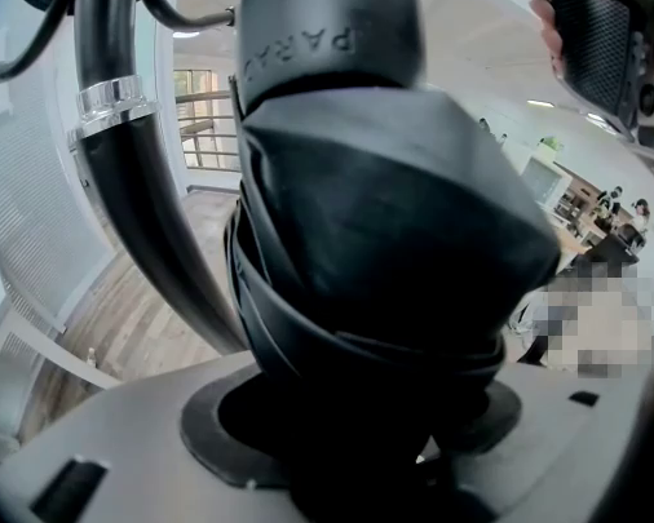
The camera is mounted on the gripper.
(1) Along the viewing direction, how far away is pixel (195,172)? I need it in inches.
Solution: 77.9 in
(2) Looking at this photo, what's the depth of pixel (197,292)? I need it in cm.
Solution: 15.6 cm
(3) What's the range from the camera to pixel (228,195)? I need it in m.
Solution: 1.900 m
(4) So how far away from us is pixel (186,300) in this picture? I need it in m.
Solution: 0.152 m
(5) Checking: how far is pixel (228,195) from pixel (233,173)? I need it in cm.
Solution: 29.6 cm
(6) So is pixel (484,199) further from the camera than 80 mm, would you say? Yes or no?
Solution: no
